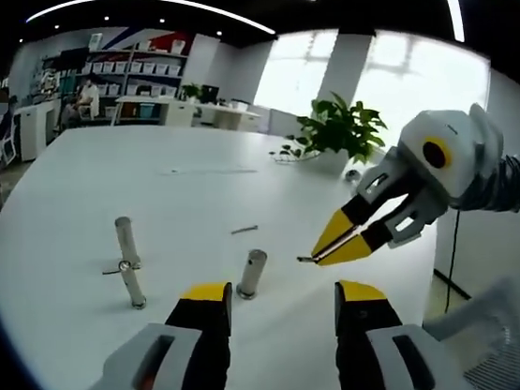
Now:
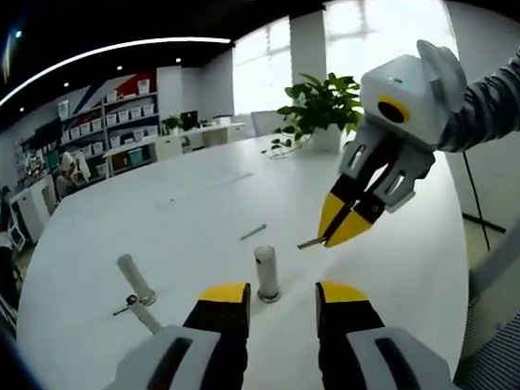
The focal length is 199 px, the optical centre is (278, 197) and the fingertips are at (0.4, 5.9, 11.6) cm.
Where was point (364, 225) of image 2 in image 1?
[364, 252]
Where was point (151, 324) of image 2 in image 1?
[132, 289]
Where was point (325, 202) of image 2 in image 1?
[332, 219]
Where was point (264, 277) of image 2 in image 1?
[248, 276]
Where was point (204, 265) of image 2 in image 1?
[193, 248]
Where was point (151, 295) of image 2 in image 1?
[136, 261]
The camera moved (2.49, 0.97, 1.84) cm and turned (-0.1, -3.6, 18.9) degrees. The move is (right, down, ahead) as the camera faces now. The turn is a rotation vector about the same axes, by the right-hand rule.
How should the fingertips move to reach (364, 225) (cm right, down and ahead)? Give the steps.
In image 1: (364, 252)
Lens distortion: too large to triangulate
Estimated depth ~ 16.1 cm
Right of the camera ~ 7.5 cm
Down from the camera ~ 2.5 cm
From the fingertips = (right, down, depth) - fingertips = (7.5, 2.5, 16.1) - (0.4, 5.9, 11.6) = (7.1, -3.4, 4.5) cm
Between the fingers? no
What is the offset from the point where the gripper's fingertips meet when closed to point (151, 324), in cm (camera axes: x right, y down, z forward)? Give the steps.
In image 1: (132, 289)
Lens distortion: too large to triangulate
Estimated depth ~ 12.4 cm
Right of the camera ~ -11.5 cm
Down from the camera ~ 11.5 cm
From the fingertips = (right, down, depth) - fingertips = (-11.5, 11.5, 12.4) - (0.4, 5.9, 11.6) = (-11.9, 5.6, 0.8) cm
Between the fingers? no
